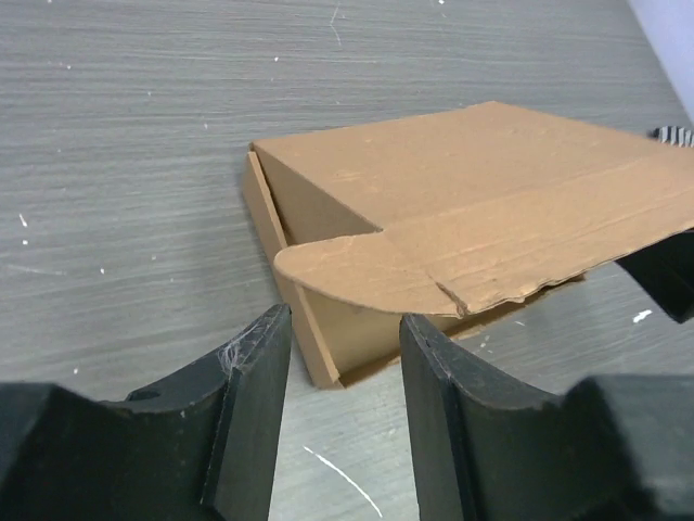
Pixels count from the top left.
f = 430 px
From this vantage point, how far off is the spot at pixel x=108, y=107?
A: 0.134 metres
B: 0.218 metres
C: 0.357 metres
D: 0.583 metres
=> C
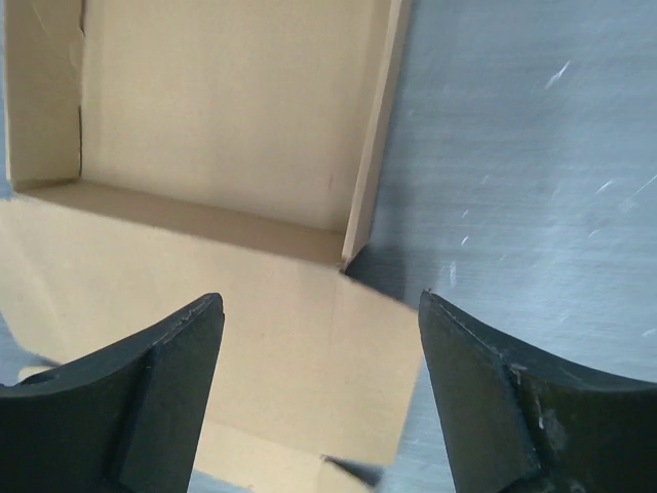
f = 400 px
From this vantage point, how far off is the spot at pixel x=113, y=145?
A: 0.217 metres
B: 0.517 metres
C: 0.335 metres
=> C
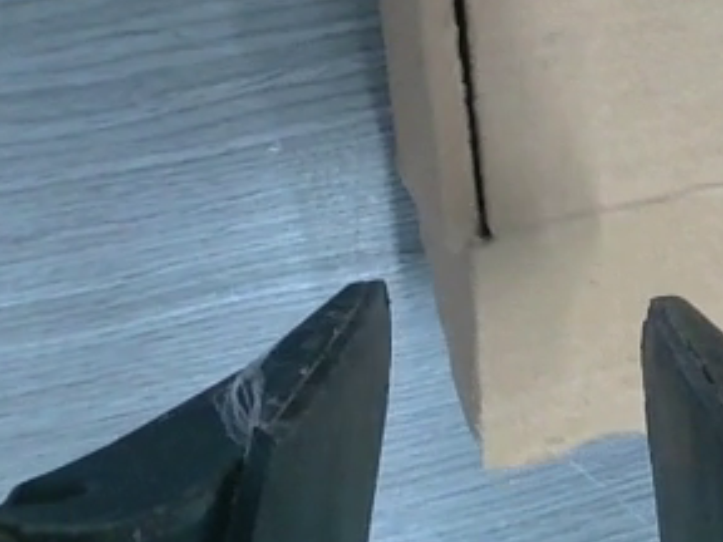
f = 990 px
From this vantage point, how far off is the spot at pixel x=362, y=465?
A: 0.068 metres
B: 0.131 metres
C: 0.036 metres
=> B
